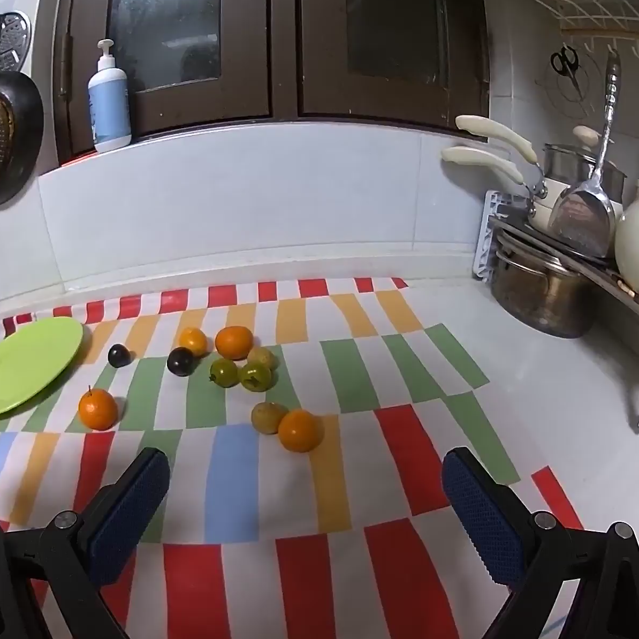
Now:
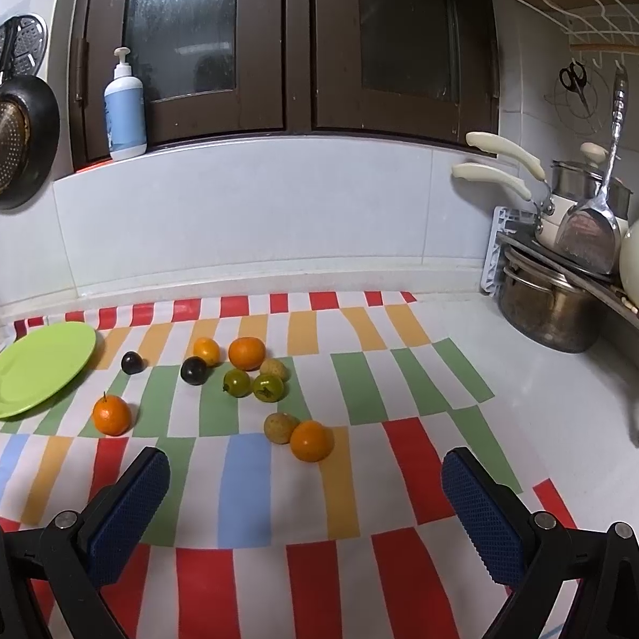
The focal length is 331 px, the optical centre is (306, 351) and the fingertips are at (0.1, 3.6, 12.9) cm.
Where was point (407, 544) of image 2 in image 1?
[401, 537]
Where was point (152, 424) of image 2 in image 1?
[139, 417]
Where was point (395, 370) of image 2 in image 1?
[386, 356]
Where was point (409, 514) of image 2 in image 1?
[403, 505]
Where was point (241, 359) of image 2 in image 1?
[228, 349]
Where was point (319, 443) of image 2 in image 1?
[308, 432]
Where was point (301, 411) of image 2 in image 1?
[290, 400]
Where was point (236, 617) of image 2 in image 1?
[225, 615]
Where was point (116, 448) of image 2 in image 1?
[103, 443]
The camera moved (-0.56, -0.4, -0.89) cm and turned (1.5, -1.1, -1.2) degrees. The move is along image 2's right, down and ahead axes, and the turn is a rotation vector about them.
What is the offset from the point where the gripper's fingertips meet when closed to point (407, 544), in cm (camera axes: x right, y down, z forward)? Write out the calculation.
Match in image 1: (401, 537)
Lens distortion: too large to triangulate
Depth ≈ 19.7 cm
Right of the camera ≈ 7.1 cm
Down from the camera ≈ 13.7 cm
Offset = (right, down, depth) - fingertips = (7.1, 13.7, 19.7) - (0.1, 3.6, 12.9) = (7.0, 10.1, 6.8) cm
Is that point where the fingertips would close? no
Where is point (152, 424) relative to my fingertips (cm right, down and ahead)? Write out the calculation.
Match in image 1: (139, 417)
Lens distortion: too large to triangulate
Depth ≈ 29.4 cm
Right of the camera ≈ -15.1 cm
Down from the camera ≈ 7.2 cm
Offset = (right, down, depth) - fingertips = (-15.1, 7.2, 29.4) - (0.1, 3.6, 12.9) = (-15.2, 3.6, 16.5) cm
Is that point where the fingertips would close? no
